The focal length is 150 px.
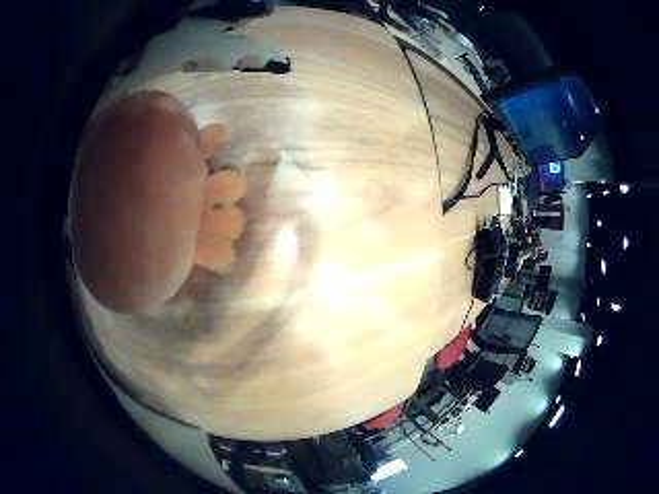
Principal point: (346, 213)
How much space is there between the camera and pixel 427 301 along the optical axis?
0.548 feet

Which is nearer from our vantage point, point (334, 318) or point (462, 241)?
point (334, 318)

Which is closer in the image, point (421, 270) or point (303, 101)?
point (303, 101)

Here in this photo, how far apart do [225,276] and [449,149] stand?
379 mm

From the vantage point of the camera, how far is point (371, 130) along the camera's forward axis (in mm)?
128

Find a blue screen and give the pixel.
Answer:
(546,112)

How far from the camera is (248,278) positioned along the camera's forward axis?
9.7 centimetres

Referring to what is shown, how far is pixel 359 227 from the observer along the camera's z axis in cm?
12.8

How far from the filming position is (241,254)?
0.096m

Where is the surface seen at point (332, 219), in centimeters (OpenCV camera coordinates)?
(-0.8, -0.5, 11.9)

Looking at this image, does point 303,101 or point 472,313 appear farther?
point 472,313

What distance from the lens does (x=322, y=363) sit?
12.0 centimetres

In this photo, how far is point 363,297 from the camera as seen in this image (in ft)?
0.434

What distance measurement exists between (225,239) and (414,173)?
170 millimetres

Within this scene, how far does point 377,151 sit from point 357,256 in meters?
0.096

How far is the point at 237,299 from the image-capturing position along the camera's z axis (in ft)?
0.309

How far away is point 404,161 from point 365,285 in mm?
126

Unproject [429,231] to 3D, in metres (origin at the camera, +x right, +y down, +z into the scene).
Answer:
(0.097, 0.007, 0.160)
